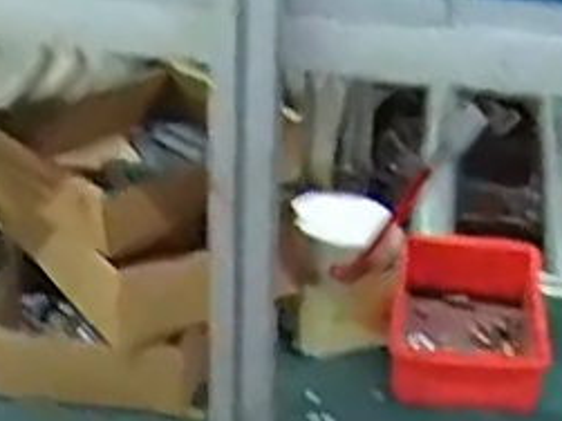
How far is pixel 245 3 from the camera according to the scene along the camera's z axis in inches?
29.60

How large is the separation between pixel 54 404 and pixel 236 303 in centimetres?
23.4

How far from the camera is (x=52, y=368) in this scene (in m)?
1.016

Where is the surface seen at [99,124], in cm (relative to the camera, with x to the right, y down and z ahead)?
(-15.9, -7.6, 111.8)

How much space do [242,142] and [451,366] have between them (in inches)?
12.58

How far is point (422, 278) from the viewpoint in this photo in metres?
1.149

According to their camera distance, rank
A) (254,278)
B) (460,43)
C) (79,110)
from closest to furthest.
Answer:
(460,43) < (254,278) < (79,110)

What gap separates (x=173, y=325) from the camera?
3.168 ft

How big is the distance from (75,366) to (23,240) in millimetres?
136

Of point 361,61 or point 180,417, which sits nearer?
point 361,61

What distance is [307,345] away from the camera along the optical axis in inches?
42.23

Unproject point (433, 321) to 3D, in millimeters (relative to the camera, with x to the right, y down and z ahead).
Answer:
(138, 101, 1130)

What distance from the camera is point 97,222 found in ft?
3.123

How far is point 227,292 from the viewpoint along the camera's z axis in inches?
34.15

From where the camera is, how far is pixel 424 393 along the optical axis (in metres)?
1.033

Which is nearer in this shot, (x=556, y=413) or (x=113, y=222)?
(x=113, y=222)

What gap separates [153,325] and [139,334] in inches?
0.61

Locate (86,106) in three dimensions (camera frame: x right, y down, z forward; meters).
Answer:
(-0.170, -0.092, 1.115)

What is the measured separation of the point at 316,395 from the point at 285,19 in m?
0.377

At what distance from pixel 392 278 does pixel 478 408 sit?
5.30 inches

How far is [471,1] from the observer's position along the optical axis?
76.6 cm

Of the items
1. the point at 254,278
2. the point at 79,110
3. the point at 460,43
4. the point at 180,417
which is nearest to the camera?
the point at 460,43

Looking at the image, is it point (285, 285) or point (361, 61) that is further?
point (285, 285)
